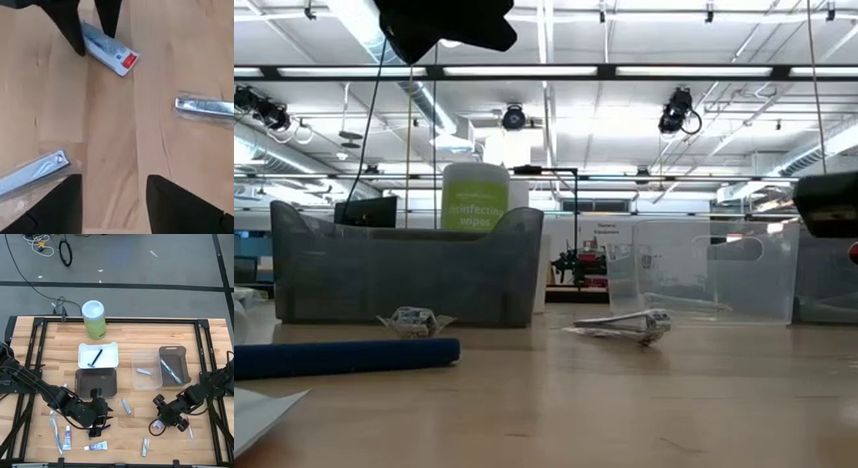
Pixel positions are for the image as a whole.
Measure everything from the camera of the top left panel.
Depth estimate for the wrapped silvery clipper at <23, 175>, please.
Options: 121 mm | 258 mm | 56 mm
258 mm
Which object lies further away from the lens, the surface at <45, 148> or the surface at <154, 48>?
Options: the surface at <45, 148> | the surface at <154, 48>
the surface at <154, 48>
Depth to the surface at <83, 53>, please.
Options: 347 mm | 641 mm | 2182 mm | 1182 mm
347 mm
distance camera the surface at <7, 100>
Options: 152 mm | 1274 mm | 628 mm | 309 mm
309 mm
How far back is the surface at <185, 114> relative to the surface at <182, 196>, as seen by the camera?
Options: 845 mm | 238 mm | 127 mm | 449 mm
238 mm
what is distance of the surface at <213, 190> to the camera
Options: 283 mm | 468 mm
283 mm
